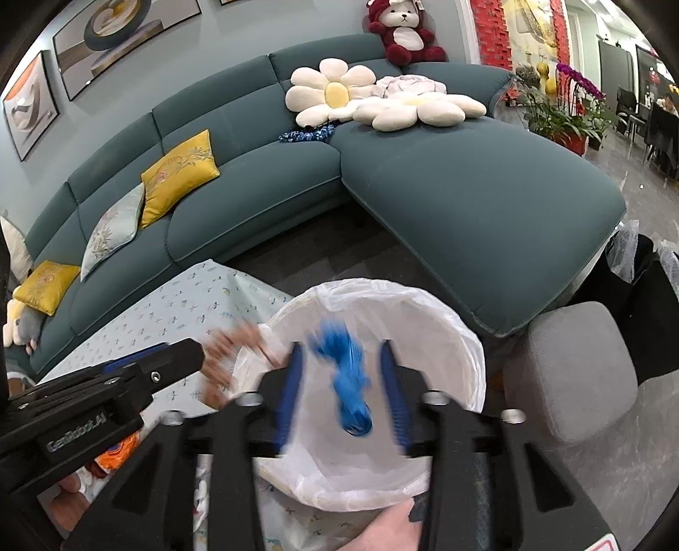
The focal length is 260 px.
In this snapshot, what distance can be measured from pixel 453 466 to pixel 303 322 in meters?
0.290

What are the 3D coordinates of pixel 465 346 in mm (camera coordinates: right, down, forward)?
(120, 59, 230)

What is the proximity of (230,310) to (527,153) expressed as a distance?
2.708 ft

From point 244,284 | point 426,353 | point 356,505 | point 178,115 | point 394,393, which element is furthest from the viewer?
point 178,115

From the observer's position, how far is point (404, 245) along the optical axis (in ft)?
1.961

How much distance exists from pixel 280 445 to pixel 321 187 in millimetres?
890

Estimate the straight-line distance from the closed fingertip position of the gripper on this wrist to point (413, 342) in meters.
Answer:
0.218

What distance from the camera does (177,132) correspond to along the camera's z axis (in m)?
1.014

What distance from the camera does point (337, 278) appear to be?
988 millimetres

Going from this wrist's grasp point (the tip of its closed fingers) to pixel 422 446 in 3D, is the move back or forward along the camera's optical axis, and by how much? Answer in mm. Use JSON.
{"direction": "back", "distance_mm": 65}

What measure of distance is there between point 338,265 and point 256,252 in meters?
0.425

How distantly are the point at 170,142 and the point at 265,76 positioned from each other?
61.6 centimetres

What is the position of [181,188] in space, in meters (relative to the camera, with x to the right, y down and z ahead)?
(-0.638, -0.389, 0.863)

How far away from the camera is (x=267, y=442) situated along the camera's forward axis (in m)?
0.066

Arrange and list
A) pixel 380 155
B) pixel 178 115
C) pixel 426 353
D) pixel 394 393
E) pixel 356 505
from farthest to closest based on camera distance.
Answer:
1. pixel 178 115
2. pixel 380 155
3. pixel 426 353
4. pixel 356 505
5. pixel 394 393

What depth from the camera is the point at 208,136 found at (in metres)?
1.008

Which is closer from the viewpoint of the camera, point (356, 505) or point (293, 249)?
point (356, 505)

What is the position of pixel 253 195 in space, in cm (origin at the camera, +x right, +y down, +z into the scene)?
(-29.2, -30.0, 81.2)

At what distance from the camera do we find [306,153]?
2.832 feet

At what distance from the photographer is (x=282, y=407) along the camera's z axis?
0.080 meters

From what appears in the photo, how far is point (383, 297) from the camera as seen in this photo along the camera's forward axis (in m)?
0.294

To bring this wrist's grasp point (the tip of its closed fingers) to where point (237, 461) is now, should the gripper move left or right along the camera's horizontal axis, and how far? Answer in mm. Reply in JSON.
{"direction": "left", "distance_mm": 27}

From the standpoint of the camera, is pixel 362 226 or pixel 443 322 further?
pixel 362 226

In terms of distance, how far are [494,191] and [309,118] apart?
3.165ft

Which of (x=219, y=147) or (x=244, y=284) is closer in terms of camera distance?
(x=244, y=284)

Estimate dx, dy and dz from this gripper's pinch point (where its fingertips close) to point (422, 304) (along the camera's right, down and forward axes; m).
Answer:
(0.086, -0.017, 0.143)

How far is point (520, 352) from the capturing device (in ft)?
1.396
